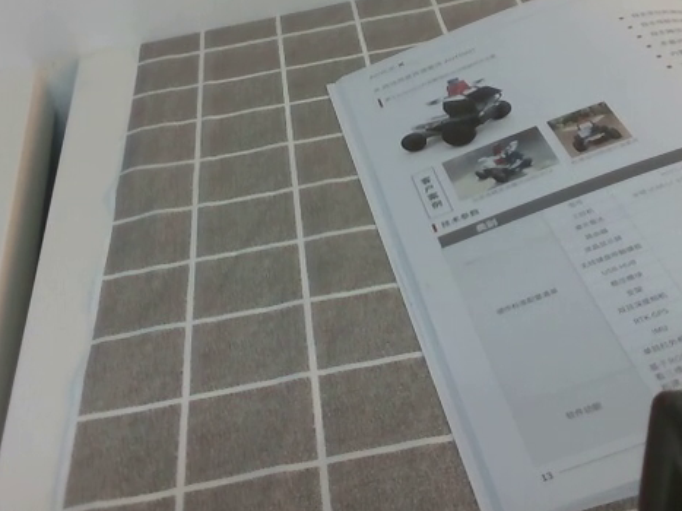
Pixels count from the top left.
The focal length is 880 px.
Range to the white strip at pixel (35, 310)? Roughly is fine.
It's roughly 40 cm from the lens.
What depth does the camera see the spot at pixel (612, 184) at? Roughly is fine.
Around 38 cm.
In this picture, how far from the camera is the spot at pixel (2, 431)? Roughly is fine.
Its depth is about 36 cm.
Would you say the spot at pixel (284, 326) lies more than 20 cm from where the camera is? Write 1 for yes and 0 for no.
1
